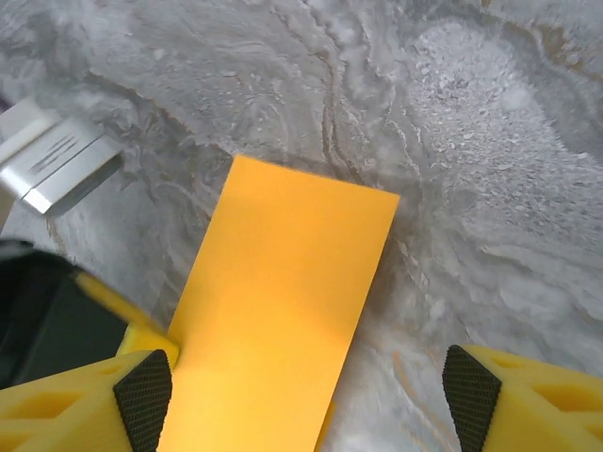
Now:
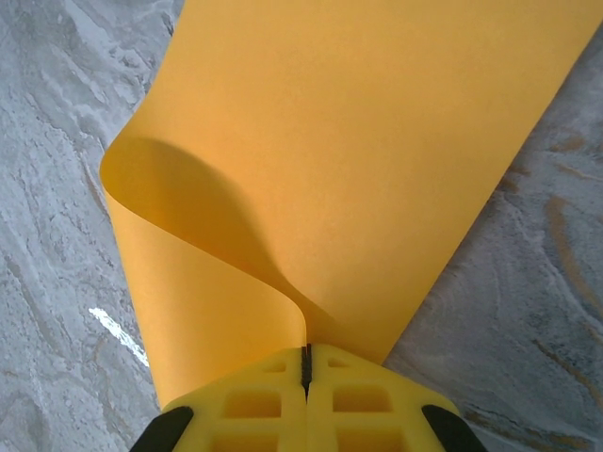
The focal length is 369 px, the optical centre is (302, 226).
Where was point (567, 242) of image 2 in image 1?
[402, 372]
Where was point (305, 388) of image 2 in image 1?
on the gripper
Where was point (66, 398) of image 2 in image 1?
out of view
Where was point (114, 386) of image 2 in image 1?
out of view
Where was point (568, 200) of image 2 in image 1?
[400, 352]
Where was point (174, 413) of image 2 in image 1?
on the gripper
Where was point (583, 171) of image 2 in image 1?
[403, 339]
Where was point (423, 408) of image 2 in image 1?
on the gripper
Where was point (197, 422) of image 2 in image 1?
on the gripper
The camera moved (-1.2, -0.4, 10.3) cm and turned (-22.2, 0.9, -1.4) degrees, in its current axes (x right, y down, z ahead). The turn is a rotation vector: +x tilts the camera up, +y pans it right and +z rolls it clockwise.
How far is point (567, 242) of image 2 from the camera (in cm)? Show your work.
Match in image 1: (402, 372)
Lens distortion: small
Without the rotation = (402, 372) rotated by (22.2, -0.9, 1.4) degrees = (387, 224)
Shift in x = 387 - 567 = -180 px
Pixels from centre = 387 - 302 = 85 px
Depth = (focal length × move right - pixels from centre × move ahead) / shift = (369 × (-1.2) - 85 × 10.3) / (-180) = (-442.8 - 875.5) / (-180) = -1318.3 / (-180) = 7.3 cm
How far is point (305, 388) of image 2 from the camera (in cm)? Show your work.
Match in image 1: it moves with the camera, so can't triangulate
Estimated depth ≈ 6.9 cm
